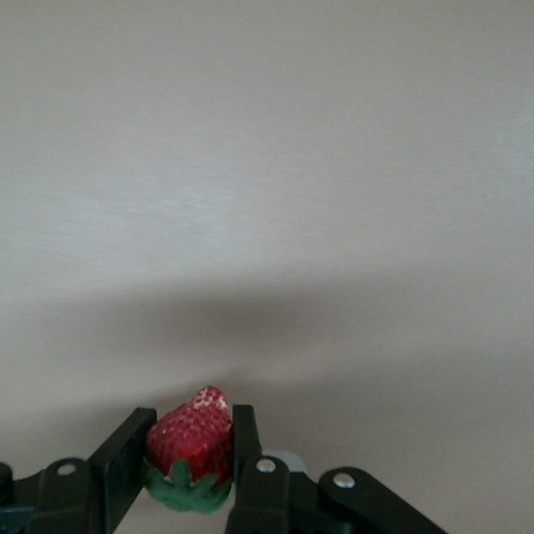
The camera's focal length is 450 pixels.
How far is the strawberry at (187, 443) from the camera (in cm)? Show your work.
Real size: about 3.3 cm
Edges: (187, 401), (187, 511)
Size in pixels = 511 - 401 = 110 px
Distance = focal length * real size / size in pixels = 450 * 3.3 / 110 = 13.5 cm
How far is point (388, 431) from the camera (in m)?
0.21
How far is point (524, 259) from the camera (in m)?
0.21
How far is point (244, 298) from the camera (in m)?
0.21
